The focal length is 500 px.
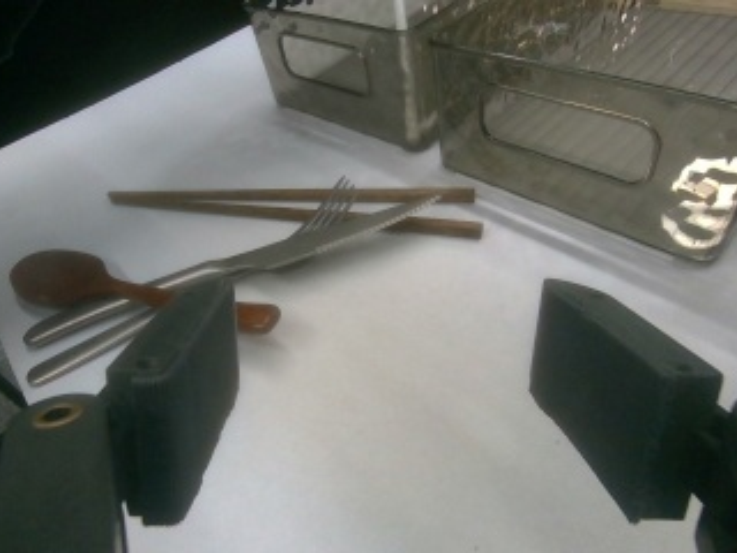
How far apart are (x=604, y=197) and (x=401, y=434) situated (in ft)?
0.468

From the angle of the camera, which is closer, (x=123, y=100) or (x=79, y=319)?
(x=79, y=319)

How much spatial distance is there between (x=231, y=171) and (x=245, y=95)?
110 millimetres

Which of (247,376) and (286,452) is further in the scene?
(247,376)

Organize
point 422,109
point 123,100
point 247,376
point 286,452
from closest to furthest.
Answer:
point 286,452
point 247,376
point 422,109
point 123,100

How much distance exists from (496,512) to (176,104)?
40.3 centimetres

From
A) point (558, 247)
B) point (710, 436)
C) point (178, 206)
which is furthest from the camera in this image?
point (178, 206)

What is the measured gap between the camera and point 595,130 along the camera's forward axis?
300mm

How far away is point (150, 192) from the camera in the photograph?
13.19 inches

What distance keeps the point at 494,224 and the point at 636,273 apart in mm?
70

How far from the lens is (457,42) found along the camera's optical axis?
0.884ft

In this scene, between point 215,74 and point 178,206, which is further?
point 215,74

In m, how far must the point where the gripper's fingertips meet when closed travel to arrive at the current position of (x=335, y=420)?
0.105

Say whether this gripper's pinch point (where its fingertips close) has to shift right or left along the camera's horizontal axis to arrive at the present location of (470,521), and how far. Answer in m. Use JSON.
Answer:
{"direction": "right", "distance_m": 0.032}

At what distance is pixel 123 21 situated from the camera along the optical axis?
1046mm

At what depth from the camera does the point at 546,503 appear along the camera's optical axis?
171 millimetres

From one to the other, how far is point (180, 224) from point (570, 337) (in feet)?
0.888

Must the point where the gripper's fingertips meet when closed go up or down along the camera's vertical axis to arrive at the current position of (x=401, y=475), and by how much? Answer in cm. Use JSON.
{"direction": "down", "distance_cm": 6.6}

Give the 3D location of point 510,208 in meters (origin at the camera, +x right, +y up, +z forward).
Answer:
(0.075, 0.036, 0.272)

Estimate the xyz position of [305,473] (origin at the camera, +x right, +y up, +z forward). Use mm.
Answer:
(-24, -75, 189)

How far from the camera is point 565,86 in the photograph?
21.5 centimetres

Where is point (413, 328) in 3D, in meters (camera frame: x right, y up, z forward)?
(0.020, -0.023, 0.228)

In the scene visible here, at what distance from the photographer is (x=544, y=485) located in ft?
0.573

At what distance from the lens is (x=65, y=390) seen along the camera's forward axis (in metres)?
0.231

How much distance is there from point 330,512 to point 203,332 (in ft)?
0.406

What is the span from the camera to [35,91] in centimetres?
102.1

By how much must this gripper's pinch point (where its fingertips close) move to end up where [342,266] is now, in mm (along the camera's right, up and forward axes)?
(-17, 12, 150)
